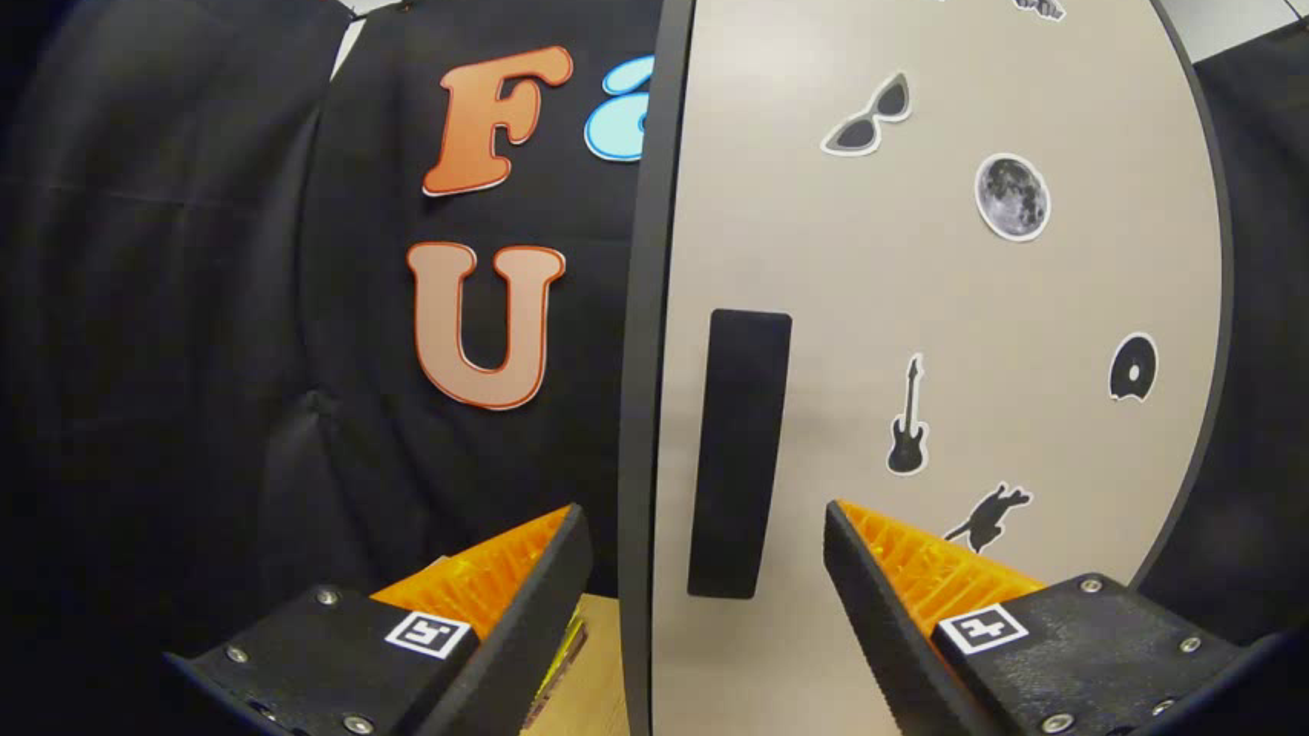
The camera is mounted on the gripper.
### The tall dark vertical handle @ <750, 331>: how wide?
3.2 cm.

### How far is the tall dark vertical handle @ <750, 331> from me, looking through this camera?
19.9 cm.

